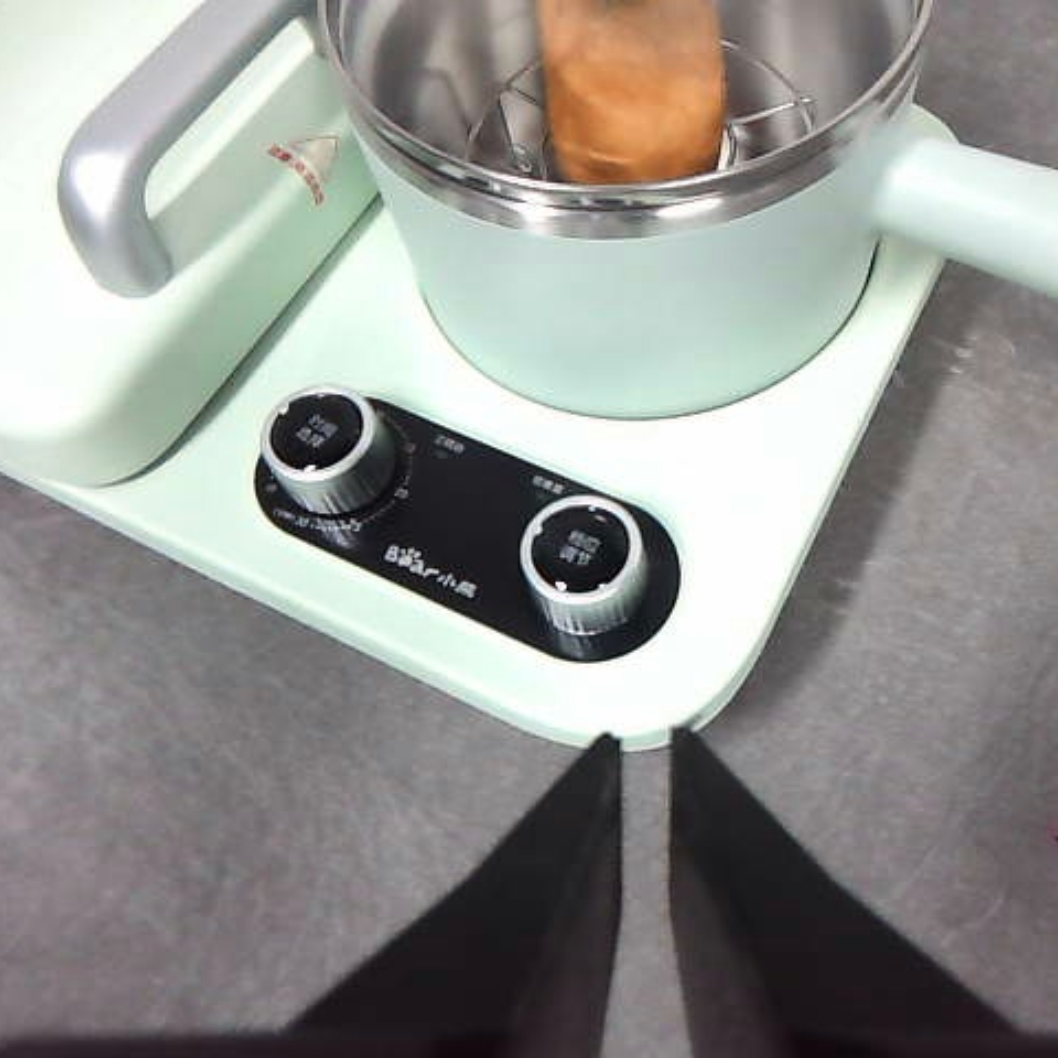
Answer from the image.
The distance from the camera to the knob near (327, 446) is 282 mm.
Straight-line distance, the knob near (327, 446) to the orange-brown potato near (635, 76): 130 mm.
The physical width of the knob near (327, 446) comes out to 32 mm.
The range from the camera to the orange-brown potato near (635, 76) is 256 mm.
